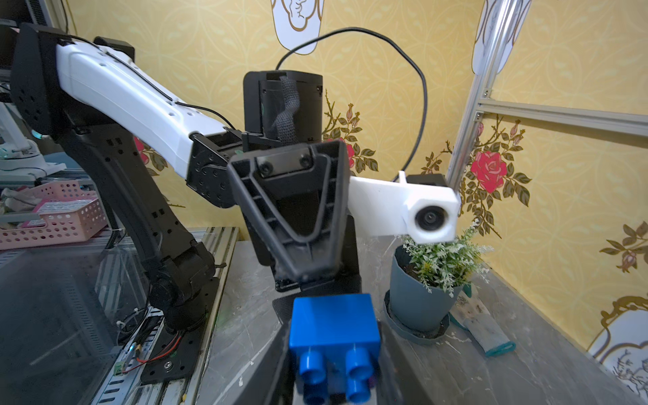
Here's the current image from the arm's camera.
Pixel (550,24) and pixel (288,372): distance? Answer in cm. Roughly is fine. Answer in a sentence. I get 85cm.
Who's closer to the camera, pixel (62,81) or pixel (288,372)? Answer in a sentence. It looks like pixel (288,372) is nearer.
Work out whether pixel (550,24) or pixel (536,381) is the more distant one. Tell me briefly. pixel (550,24)
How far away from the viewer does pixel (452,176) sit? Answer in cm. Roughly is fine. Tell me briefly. Roughly 80cm.
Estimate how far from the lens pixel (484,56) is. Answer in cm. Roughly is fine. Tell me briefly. 67cm, roughly.
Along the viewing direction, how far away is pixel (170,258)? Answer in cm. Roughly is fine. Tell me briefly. 34cm.
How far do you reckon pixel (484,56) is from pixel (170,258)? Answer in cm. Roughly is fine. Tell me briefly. Just about 91cm.
